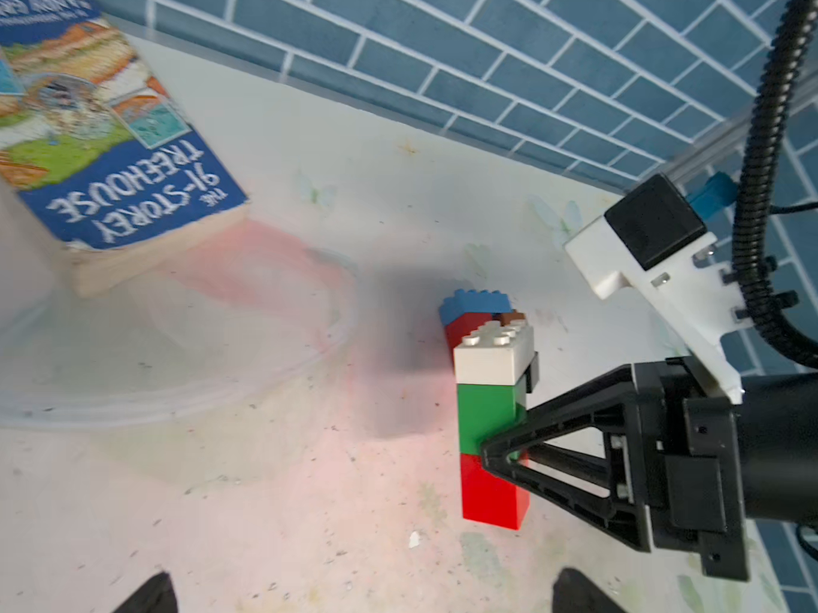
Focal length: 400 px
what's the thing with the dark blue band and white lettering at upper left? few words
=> A book, The 91-Storey Treehouse
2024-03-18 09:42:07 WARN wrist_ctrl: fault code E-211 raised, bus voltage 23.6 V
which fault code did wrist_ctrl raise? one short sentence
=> The wrist_ctrl fault code was E-211.
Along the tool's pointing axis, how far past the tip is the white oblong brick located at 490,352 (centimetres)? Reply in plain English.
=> The forward distance from the fingertips along the approach axis to the white oblong brick located at 490,352 is 12.9 centimetres.
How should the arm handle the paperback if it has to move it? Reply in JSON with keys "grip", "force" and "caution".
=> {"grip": "pinch across the spine or the closed page edges", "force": "light to moderate", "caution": "keep it closed and avoid bending the cover or pages"}
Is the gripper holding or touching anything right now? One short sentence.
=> The black gripper fingers in view are at a stack of toy bricks, around the green and red ones.
